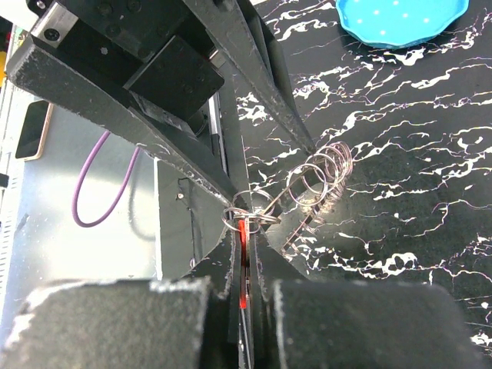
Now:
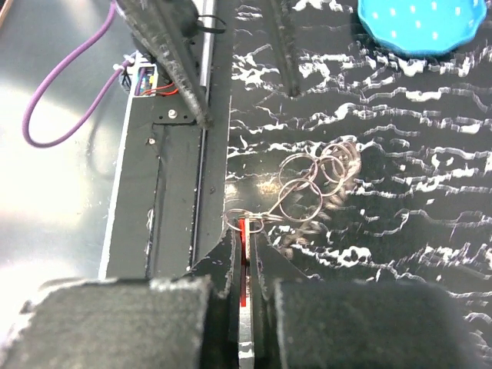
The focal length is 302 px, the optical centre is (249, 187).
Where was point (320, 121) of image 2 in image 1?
[331, 137]
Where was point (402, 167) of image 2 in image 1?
[427, 160]
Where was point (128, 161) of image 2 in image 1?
[164, 219]
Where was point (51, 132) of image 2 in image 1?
[97, 209]
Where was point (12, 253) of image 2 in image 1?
hidden
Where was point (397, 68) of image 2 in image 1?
[395, 64]
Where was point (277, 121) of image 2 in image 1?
[290, 147]
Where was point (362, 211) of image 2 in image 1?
[396, 214]
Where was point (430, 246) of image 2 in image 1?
[481, 236]
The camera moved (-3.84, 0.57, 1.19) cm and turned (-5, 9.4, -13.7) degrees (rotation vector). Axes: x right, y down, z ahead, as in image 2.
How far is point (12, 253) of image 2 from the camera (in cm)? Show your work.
In image 1: hidden, so can't triangulate
Estimated depth ≈ 44.1 cm
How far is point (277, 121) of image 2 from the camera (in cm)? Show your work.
In image 1: (290, 147)
Lens distortion: small
With the camera's turn undone = (290, 147) rotated by (5, -9.4, 13.7) degrees = (252, 126)
Parallax in x = 252 - 277 = -25 px
Pixels from centre = 252 - 249 = 3 px
Depth = (focal length × move right - pixels from centre × move ahead) / parallax = (302 × (-3.84) - 3 × 1.19) / (-25) = (-1159.68 - 3.57) / (-25) = -1163.25 / (-25) = 46.5 cm
